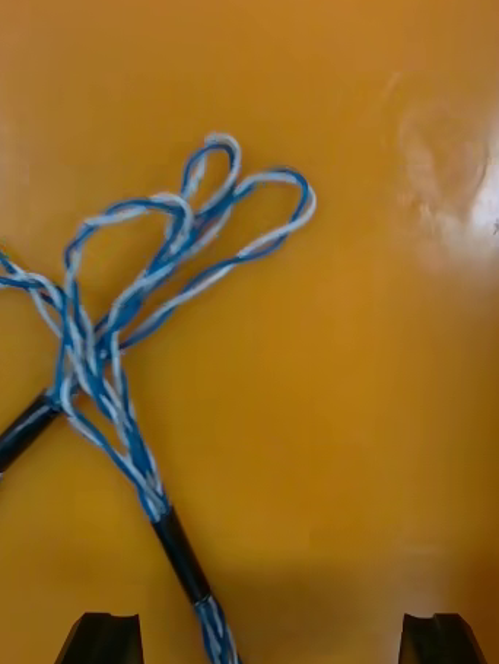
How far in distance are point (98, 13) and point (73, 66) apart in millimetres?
10

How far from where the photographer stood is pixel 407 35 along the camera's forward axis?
106 millimetres

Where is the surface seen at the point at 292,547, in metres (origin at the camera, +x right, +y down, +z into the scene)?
(0.009, 0.046, 0.120)

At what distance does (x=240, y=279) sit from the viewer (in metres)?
0.11

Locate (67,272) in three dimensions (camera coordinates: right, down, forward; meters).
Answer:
(-0.034, -0.011, 0.110)

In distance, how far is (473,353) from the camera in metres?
0.12

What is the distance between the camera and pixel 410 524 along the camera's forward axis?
0.12 m

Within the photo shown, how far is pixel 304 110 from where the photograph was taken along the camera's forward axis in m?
0.11

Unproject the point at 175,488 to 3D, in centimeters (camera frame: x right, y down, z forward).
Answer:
(-1.5, 3.2, 11.7)

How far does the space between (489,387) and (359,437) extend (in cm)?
2.9

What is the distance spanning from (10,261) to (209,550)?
6.9 centimetres

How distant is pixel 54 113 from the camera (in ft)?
0.35

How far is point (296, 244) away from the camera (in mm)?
111

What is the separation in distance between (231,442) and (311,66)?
7.3 centimetres

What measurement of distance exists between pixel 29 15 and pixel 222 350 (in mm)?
68

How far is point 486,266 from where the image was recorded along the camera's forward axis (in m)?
0.11

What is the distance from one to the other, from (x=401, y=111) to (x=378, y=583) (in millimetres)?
97

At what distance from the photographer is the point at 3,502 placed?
0.12m
